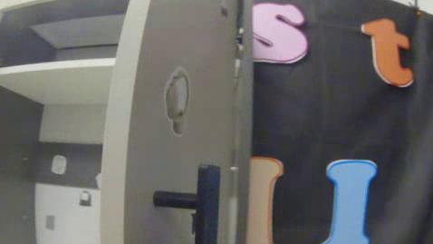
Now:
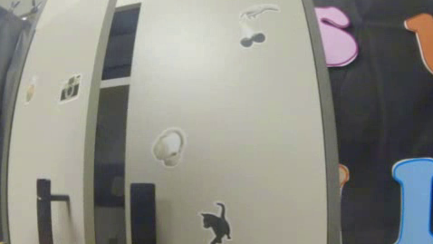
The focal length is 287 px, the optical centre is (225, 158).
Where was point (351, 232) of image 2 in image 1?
[280, 226]
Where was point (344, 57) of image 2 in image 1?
[292, 55]
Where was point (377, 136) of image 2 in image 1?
[314, 134]
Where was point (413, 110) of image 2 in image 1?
[356, 112]
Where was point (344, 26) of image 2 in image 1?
[298, 24]
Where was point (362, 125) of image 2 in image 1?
[301, 123]
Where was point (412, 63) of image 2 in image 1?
[363, 66]
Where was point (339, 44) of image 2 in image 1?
[289, 42]
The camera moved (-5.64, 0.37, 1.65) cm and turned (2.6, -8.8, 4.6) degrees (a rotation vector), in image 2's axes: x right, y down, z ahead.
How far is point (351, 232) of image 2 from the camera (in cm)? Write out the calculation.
In image 1: (280, 226)
Lens distortion: too large to triangulate
Estimated depth ≈ 72.4 cm
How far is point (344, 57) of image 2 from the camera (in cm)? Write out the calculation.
In image 1: (292, 55)
Lens distortion: too large to triangulate
Estimated depth ≈ 73.4 cm
